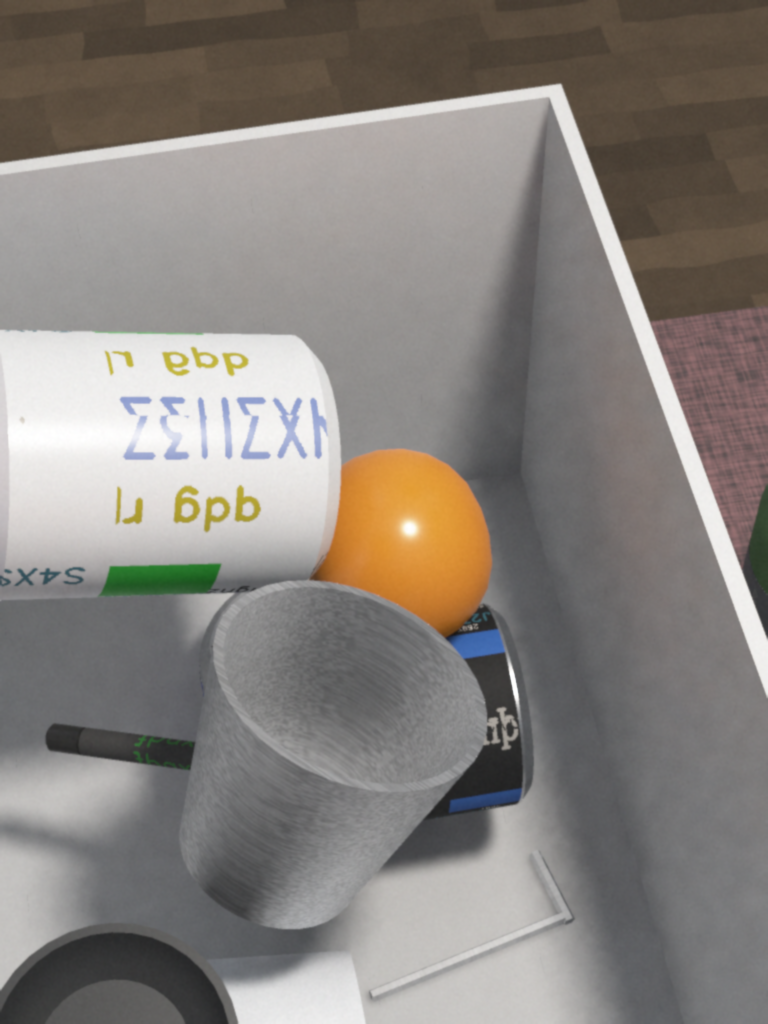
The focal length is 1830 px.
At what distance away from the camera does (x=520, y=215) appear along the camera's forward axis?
2.245 feet

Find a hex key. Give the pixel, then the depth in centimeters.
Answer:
(490,945), 68.1 centimeters

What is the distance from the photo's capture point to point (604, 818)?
0.71 m

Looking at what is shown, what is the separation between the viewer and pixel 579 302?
0.65 meters

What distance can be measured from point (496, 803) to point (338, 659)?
0.351 feet

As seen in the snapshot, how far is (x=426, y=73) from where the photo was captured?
216.6 centimetres

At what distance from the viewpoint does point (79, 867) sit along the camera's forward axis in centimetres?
70.6

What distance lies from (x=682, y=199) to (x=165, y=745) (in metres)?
1.54

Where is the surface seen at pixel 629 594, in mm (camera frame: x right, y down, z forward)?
(86, 29, 641)

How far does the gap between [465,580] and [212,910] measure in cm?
18.1

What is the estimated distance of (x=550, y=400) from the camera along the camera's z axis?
2.373ft

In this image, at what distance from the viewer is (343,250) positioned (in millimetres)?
681

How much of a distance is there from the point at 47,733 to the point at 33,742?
0.363ft

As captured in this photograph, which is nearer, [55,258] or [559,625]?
[55,258]

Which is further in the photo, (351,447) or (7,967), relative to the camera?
(351,447)

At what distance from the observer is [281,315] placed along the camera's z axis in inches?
27.69

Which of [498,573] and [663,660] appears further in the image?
[498,573]

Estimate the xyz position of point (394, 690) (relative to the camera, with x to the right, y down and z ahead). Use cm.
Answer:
(0.3, 5.6, 57.8)
